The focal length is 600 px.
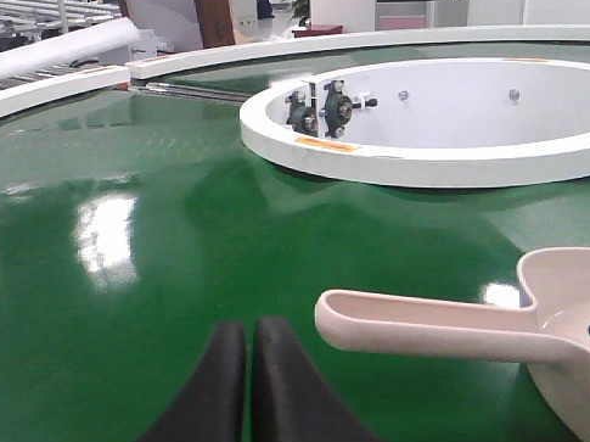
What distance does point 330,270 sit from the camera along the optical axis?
50.3 centimetres

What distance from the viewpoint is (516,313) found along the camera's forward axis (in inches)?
12.22

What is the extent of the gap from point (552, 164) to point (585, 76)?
0.463 m

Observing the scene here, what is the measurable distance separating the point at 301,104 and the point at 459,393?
74.0 cm

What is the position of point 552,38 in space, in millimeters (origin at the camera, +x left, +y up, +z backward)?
(-641, 457, -1561)

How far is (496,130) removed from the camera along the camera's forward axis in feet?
3.821

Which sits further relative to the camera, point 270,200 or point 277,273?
point 270,200

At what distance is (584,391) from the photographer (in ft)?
0.983

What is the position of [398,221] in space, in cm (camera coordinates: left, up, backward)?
(-9.8, 0.0, -58.7)

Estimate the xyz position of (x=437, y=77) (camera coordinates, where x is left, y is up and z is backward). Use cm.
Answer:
(-27.0, 27.5, -117.4)

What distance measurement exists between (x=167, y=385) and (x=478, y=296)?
0.775 ft

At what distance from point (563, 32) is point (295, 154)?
113.9 cm

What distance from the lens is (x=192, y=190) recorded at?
27.29 inches

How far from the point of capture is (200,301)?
1.528ft

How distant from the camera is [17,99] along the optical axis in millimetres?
1129

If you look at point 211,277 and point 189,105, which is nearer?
point 211,277

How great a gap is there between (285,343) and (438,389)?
0.283m

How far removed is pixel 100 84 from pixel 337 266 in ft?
3.243

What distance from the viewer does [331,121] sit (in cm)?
111.6

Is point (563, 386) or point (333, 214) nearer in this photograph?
point (563, 386)

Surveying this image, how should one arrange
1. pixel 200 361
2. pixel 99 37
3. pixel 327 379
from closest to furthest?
pixel 200 361
pixel 327 379
pixel 99 37

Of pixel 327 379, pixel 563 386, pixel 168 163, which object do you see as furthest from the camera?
pixel 168 163

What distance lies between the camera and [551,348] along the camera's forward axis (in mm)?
291
